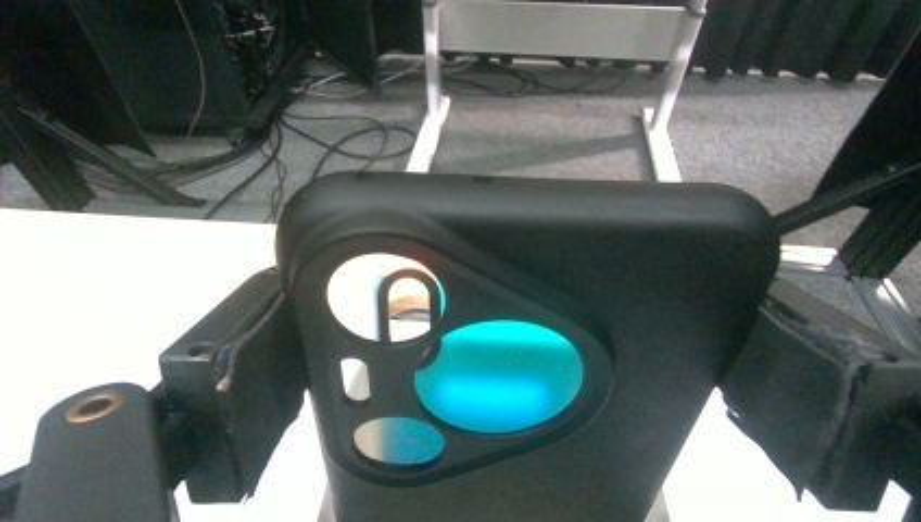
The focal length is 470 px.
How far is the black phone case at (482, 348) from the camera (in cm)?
8.1
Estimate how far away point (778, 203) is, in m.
1.364
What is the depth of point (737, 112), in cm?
169.0
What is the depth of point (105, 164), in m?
1.250
